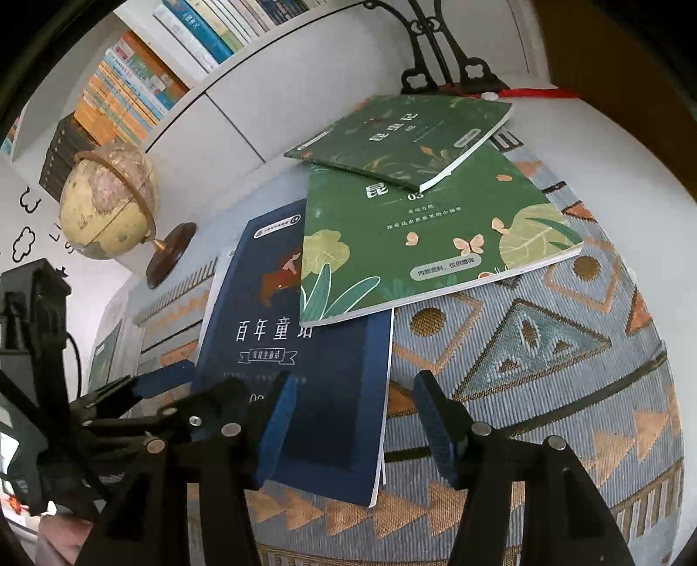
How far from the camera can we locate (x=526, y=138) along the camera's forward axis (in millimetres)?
165

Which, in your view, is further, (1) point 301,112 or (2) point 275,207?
(1) point 301,112

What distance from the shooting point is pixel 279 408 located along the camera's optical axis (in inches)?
3.60

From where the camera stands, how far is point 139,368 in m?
0.28

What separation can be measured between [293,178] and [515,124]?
257mm

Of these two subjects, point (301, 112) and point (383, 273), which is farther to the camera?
point (301, 112)

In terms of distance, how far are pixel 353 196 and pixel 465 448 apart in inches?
7.28

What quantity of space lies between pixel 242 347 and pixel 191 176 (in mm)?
401

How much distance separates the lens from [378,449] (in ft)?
0.36

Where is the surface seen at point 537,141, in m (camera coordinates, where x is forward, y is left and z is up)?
(0.158, -0.162, 0.146)

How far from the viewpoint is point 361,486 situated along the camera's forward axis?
0.345ft

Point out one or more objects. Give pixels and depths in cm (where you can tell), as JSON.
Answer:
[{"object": "beige globe", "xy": [109, 204]}, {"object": "patterned blue-and-orange woven cloth", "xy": [544, 370], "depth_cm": 9.9}]

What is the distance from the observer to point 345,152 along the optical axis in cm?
24.1

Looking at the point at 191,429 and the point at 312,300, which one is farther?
the point at 312,300

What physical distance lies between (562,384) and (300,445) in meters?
0.13

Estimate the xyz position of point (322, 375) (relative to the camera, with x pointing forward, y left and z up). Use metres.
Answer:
(0.142, 0.016, -0.036)

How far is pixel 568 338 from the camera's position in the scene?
0.323 ft

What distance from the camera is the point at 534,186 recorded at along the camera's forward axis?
136 millimetres
